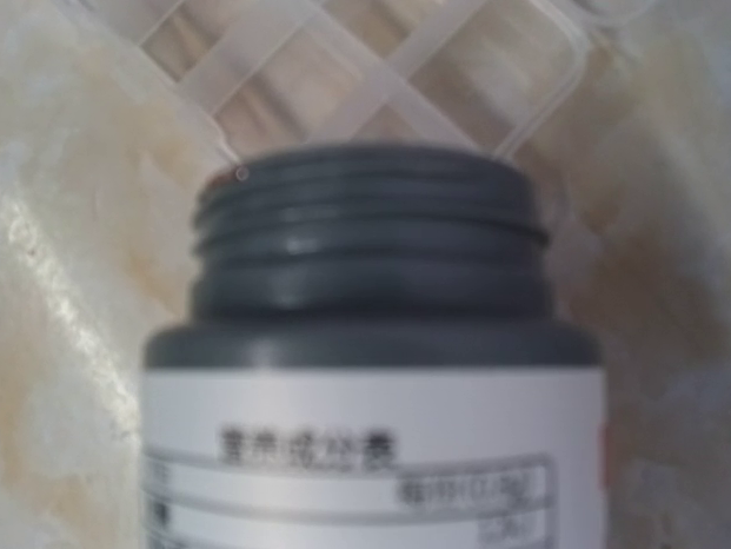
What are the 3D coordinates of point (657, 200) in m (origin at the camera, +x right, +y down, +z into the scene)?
(0.061, -0.015, 0.117)

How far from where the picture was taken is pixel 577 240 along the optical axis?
11.9 centimetres

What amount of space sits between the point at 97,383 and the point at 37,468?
0.028 m

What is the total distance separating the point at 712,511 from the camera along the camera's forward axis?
0.116 metres

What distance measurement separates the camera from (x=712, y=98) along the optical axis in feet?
0.380

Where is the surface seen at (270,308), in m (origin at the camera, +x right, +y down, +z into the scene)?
(-0.009, 0.003, 0.058)

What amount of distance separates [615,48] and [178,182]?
0.097 m

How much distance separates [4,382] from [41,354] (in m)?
0.014

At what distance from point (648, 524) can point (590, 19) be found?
0.109 meters

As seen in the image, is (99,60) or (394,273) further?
(99,60)

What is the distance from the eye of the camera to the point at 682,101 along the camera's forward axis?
0.382 ft

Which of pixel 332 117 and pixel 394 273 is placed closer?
pixel 394 273

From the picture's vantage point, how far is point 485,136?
120mm

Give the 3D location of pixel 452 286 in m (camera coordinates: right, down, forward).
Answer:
(0.008, 0.001, 0.057)

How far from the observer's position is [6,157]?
12.9 cm

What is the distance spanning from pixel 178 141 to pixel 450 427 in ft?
0.337

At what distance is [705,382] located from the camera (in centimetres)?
11.6

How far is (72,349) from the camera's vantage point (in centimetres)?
12.7

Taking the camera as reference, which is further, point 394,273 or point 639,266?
point 639,266

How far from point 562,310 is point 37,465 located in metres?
0.125

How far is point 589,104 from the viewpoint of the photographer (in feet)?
0.388
